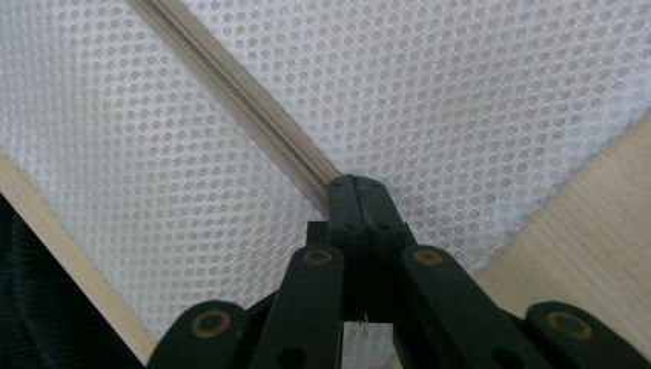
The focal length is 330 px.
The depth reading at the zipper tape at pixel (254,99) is 0.099 m.
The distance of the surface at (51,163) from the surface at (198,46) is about 0.079 m.
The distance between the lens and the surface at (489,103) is 0.091 m.
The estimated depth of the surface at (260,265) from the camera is 0.103 m.
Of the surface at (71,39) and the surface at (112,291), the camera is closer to the surface at (71,39).
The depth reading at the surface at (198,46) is 0.099 m.
